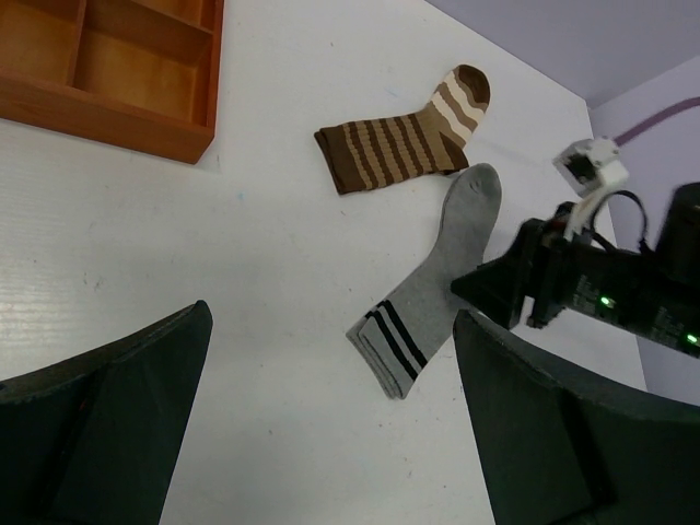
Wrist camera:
Using the wooden compartment tray at column 113, row 71 as the anchor, say whether the brown sock at column 383, row 152 is right or left of it in the image. Answer in JSON.
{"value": "right"}
Is the gripper located left or right of the grey sock at column 405, row 330 in the camera view? Answer in JSON.
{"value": "left"}
quick one: in the image, would the brown sock at column 383, row 152 go down or up to get to the grey sock at column 405, row 330? Answer in JSON.
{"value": "down"}
To reach the brown sock at column 383, row 152 in this image, which way should the wooden compartment tray at column 113, row 71 go vertically? Answer in JSON.
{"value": "down"}
Moving forward 0.063 m, would the gripper's fingertips go farther than the grey sock at column 405, row 330? Answer in JSON.
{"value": false}
